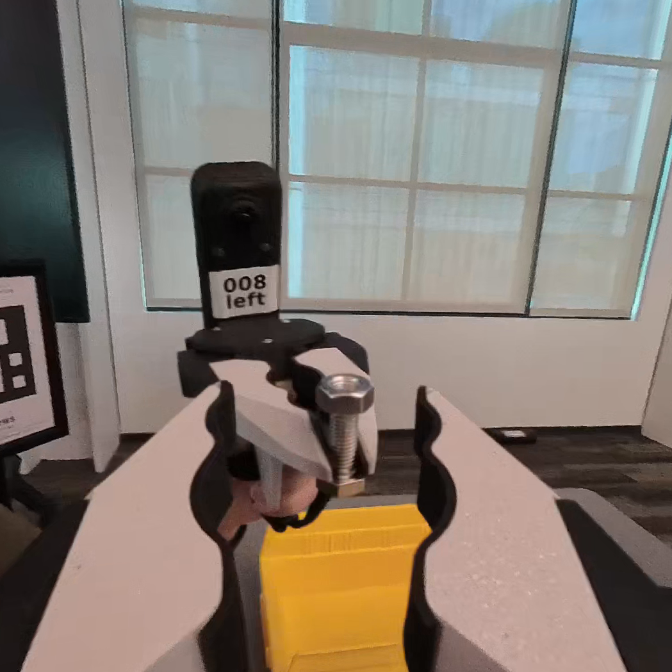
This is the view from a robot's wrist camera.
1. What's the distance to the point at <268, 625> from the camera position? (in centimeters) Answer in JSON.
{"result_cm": 44.7}
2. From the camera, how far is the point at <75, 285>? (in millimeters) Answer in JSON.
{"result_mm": 1383}
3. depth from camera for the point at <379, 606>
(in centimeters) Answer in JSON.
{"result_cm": 53.8}
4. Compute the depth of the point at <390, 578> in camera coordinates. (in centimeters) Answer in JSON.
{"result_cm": 57.8}
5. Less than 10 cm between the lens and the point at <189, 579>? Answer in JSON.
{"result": true}
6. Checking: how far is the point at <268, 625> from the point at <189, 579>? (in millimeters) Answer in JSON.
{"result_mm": 450}
